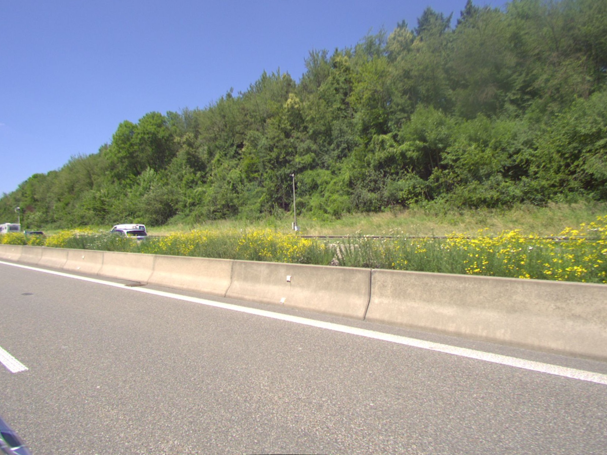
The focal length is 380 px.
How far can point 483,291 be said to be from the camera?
518 cm

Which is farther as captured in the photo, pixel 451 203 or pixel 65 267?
pixel 451 203

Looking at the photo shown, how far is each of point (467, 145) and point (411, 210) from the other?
736cm

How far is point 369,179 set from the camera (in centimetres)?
3632

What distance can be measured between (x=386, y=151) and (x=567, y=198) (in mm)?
14776

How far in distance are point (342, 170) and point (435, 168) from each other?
9053 mm

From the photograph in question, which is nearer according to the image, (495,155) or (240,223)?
(495,155)

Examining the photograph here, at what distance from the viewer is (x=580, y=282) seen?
4524 millimetres

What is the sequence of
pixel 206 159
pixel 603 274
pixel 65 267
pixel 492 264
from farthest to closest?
pixel 206 159
pixel 65 267
pixel 492 264
pixel 603 274

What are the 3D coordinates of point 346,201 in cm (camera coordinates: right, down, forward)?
(424, -254, 3830)

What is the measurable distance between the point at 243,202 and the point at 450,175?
28.5m

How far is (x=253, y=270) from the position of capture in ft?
26.1

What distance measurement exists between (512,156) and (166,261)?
30.6 metres

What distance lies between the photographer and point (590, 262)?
210 inches

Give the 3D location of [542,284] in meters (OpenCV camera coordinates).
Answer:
(2.92, 0.68, 4.77)

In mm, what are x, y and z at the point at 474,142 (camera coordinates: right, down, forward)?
(13822, -6672, 31273)

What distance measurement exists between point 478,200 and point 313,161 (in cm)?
2200

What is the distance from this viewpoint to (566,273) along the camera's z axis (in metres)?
5.21

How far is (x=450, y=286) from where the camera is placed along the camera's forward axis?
5.47 meters

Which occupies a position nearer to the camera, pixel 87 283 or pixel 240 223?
pixel 87 283

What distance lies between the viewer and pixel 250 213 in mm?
48924

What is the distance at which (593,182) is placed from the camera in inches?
1059

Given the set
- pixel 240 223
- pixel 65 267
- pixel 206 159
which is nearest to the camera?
pixel 65 267
